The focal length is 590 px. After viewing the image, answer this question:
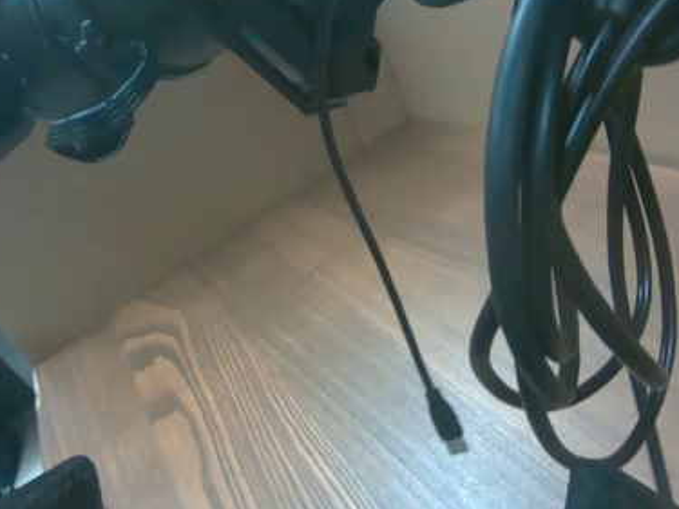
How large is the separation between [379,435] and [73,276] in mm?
609

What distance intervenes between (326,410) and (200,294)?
380 millimetres

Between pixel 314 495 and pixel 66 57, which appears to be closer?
pixel 66 57

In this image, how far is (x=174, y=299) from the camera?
921 millimetres

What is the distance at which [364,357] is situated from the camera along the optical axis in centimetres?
63.8

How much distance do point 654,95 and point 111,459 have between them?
0.752m

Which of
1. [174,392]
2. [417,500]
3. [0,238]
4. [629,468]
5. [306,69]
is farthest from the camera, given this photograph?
[0,238]

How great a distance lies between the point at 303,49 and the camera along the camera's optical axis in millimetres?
159

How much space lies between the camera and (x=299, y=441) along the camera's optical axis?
0.577m

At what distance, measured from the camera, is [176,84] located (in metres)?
0.905

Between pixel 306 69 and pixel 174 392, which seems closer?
pixel 306 69

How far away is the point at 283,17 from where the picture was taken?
15.0 cm

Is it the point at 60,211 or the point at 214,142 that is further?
the point at 214,142

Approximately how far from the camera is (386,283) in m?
0.706

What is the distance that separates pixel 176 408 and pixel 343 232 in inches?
13.56

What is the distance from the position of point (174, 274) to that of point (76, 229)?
0.560 ft

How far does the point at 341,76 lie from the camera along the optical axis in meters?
0.170

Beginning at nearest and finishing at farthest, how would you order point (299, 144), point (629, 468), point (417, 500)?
point (629, 468)
point (417, 500)
point (299, 144)

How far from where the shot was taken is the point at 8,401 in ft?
7.414

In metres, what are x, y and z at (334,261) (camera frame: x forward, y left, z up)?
(0.820, 0.008, -0.011)

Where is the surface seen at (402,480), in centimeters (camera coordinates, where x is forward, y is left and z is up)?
(49.4, -5.4, -19.3)

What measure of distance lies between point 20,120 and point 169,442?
19.97 inches

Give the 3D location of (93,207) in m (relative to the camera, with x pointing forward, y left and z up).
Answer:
(0.904, 0.378, 0.072)
